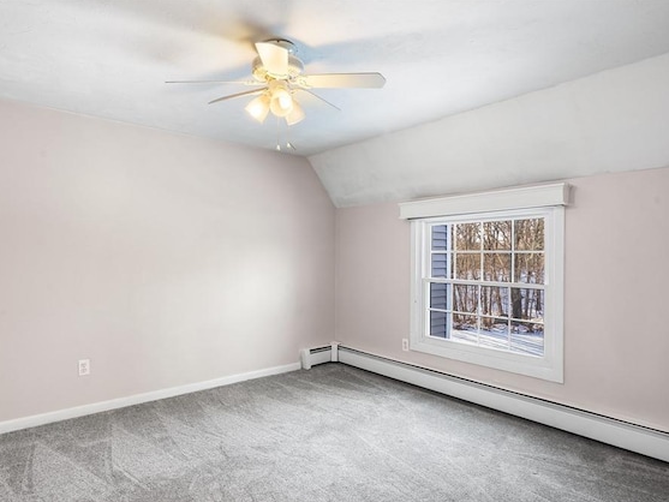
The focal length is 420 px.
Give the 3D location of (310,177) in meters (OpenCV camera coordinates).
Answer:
(-0.29, -0.87, 4.97)

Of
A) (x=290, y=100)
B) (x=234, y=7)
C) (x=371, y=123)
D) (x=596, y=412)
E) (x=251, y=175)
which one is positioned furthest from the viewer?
(x=251, y=175)

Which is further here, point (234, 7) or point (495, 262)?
point (495, 262)

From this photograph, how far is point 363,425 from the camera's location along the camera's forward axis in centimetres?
324

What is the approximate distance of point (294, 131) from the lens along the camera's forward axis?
3.87 meters

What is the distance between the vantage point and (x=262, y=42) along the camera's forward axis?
83.2 inches

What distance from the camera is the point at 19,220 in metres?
3.13

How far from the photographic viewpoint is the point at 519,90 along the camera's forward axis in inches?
115

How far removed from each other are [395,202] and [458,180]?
83 cm

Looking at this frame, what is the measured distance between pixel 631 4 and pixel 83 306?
400 cm

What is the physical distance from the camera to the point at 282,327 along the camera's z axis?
15.4ft

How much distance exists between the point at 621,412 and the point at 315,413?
2.22 meters

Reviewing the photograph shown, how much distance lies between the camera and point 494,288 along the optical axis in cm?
397

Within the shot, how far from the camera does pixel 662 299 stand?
2809mm

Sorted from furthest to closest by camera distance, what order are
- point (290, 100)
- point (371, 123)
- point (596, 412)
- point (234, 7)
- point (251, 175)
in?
1. point (251, 175)
2. point (371, 123)
3. point (596, 412)
4. point (290, 100)
5. point (234, 7)

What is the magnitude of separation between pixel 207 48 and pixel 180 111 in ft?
3.74

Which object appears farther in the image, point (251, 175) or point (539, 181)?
point (251, 175)

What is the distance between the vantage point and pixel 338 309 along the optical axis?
5204mm

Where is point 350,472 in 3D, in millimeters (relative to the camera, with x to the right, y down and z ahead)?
(94, 1348, 2561)

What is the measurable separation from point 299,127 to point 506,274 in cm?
229

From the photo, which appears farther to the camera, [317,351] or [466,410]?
[317,351]

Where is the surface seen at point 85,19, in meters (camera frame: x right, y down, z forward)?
(-1.21, -1.12, 2.01)

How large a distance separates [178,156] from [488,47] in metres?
2.83
